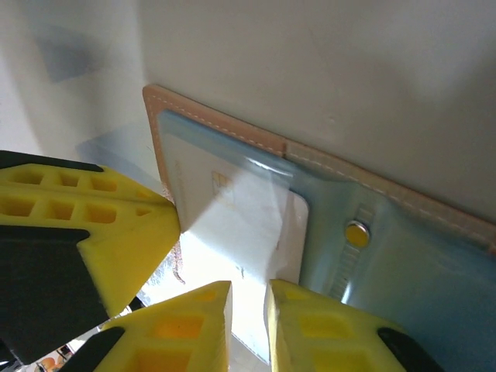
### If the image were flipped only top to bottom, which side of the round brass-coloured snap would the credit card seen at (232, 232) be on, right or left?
Left

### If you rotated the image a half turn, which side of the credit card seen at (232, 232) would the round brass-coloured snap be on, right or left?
Left

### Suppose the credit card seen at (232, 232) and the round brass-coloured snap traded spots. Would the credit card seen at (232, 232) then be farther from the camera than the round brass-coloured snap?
No

